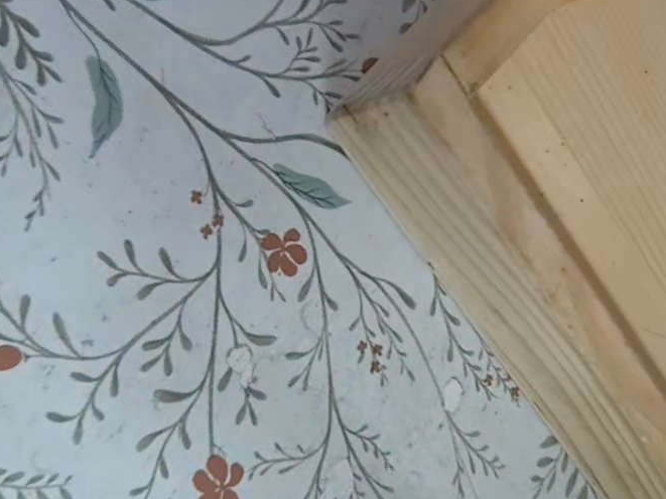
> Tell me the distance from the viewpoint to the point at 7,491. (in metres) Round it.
0.19 metres
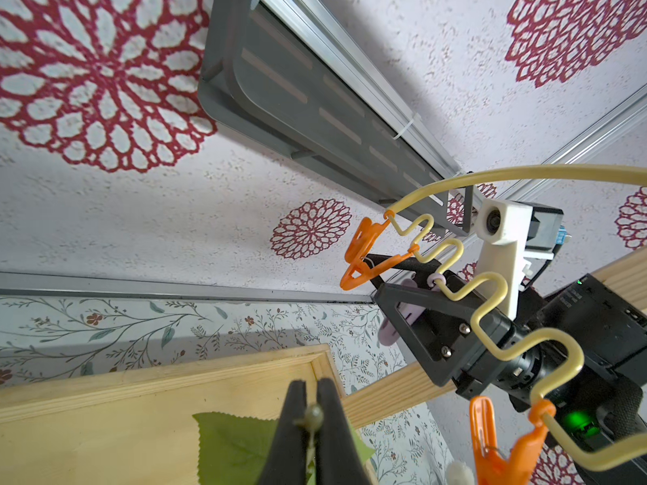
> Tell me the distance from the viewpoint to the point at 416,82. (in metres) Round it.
0.35 metres
